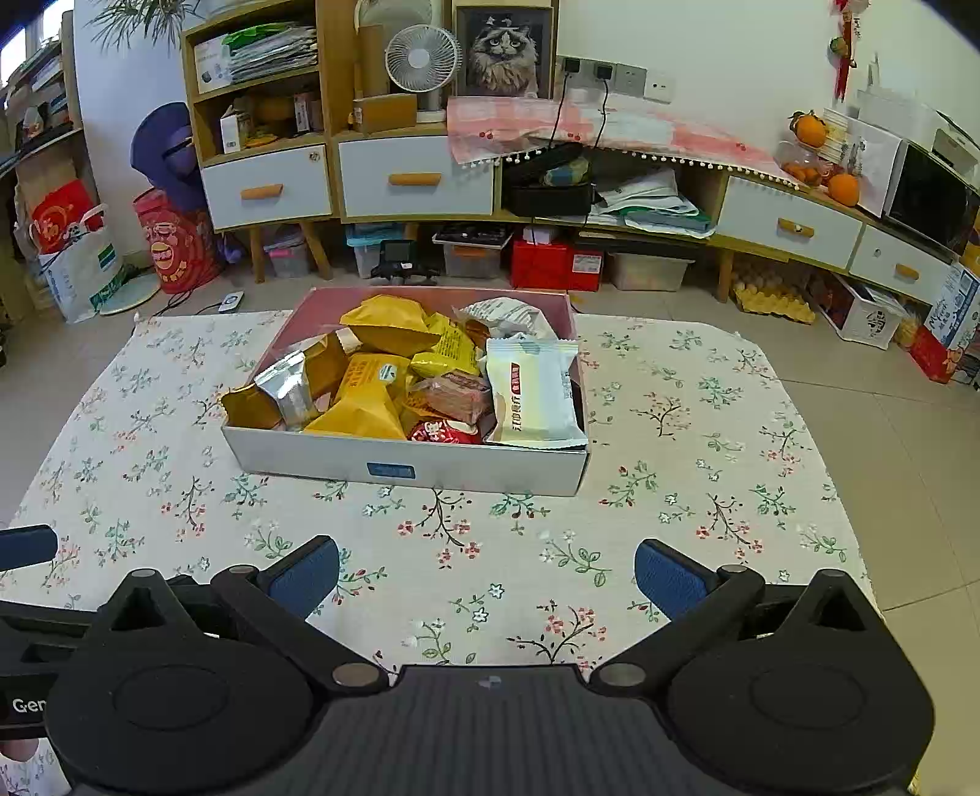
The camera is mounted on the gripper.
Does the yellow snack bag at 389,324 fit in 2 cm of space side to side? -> No
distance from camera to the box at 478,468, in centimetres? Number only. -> 28.8
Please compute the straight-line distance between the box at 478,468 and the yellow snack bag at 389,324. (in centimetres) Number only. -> 12.6
